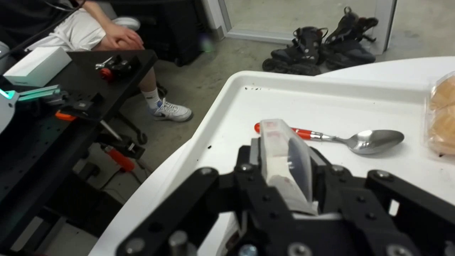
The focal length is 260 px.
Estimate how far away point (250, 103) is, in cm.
45.3
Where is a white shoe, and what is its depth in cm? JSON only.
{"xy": [172, 112], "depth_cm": 169.5}
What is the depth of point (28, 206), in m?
0.34
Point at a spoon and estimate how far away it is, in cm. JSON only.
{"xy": [371, 141], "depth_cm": 33.0}
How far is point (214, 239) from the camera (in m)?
0.32
